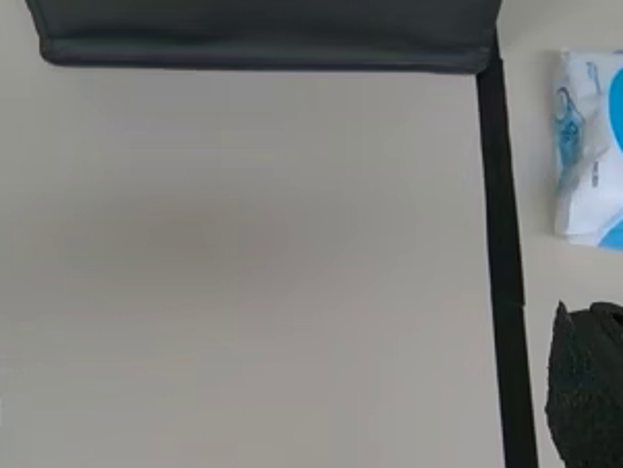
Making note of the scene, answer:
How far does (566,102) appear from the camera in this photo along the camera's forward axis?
1.650 ft

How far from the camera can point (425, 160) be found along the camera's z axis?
1.693 ft

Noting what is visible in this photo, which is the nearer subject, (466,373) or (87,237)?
(466,373)

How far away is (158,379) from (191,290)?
5.6 centimetres

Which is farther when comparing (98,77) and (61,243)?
(98,77)

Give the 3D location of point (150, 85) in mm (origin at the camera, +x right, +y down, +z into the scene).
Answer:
(-106, -97, 544)

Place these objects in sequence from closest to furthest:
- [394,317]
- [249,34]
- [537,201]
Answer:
1. [394,317]
2. [537,201]
3. [249,34]

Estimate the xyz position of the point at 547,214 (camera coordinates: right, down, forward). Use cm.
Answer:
(14.5, -1.2, 49.7)

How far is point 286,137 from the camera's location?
1.720 feet

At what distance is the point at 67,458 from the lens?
42.9 centimetres

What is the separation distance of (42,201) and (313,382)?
0.664ft

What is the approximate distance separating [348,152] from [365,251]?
7.1 centimetres

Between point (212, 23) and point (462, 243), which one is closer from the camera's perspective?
point (462, 243)

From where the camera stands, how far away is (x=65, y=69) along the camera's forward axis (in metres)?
0.551

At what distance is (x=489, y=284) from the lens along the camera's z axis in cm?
47.5

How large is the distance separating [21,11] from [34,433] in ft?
0.987

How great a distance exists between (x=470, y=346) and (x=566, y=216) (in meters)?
0.093

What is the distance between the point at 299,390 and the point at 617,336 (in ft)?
1.169

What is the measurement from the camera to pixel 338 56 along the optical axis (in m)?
0.542

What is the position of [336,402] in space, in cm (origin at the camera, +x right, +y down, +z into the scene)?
(1.4, 9.3, 44.3)

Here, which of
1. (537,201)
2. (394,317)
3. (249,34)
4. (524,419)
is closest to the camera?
(524,419)

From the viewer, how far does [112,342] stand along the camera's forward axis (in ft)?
1.510

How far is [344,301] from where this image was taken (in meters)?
0.471
